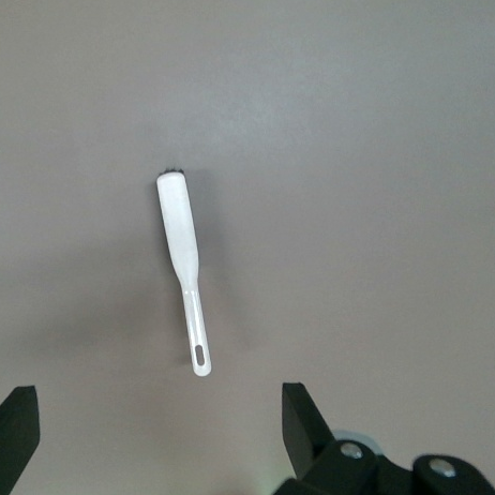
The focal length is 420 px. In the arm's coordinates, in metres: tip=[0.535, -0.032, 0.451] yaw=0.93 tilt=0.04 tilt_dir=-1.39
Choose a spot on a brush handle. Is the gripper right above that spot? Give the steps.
Brush handle: pixel (191, 297)
Where the gripper would land: (185, 241)
Error right in the picture ≈ 0.007 m
Error up in the picture ≈ -0.080 m
Picture right, in the arm's axes = (cos(yaw), sin(yaw)) = (cos(0.93), sin(0.93)) = (0.598, 0.802)
Picture up, in the arm's axes = (-sin(yaw), cos(yaw)) = (-0.802, 0.598)
Move = error right × picture right + error up × picture up = 0.007 × (0.598, 0.802) + (-0.080) × (-0.802, 0.598) = (0.068, -0.042) m
Target = tip + move = (0.535, -0.032) + (0.068, -0.042) = (0.603, -0.074) m
Length of the move = √(0.068² + (-0.042)²) = 0.080 m
Lined up (within 0.02 m)? 0.080 ≥ 0.02, so no
